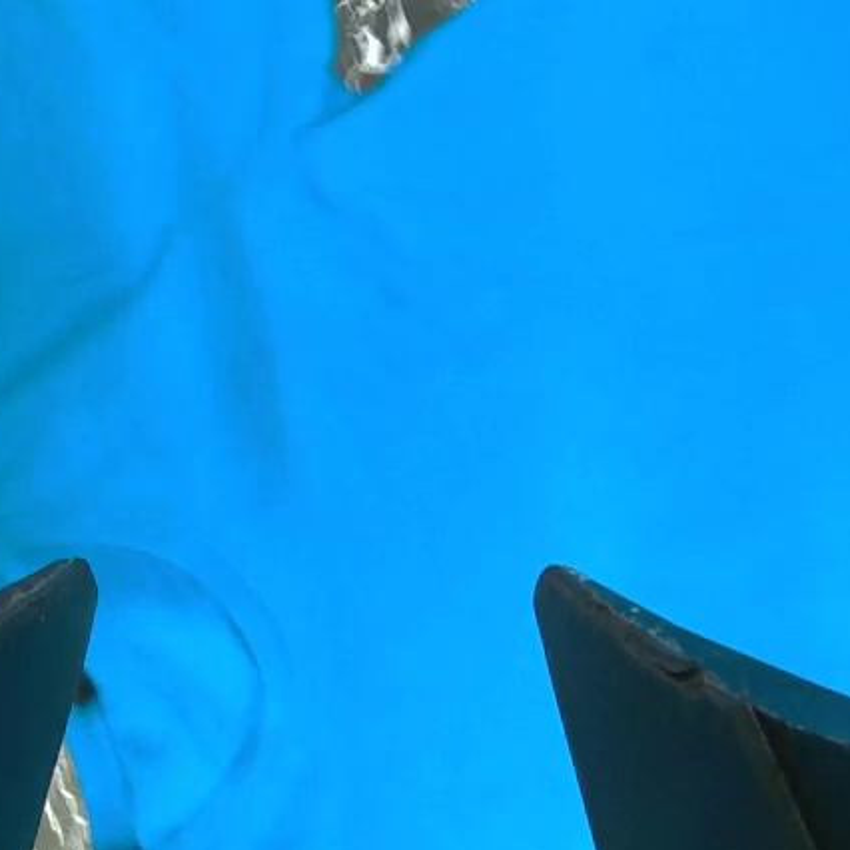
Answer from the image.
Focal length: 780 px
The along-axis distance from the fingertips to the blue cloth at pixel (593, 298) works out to 22 cm.
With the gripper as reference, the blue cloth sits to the right.
